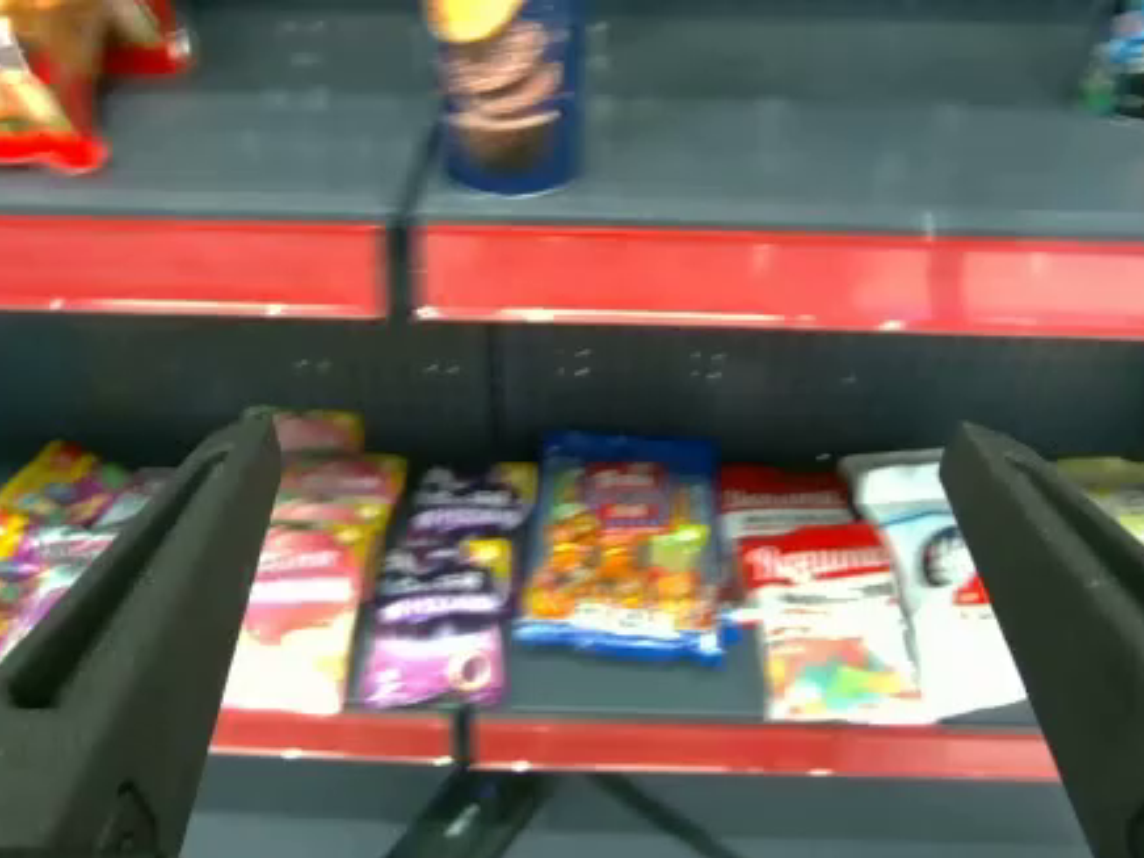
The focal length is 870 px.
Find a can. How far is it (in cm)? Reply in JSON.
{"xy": [510, 40], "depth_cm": 34.1}
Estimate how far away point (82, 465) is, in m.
0.818
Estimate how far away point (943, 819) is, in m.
1.004
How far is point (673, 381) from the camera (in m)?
0.797
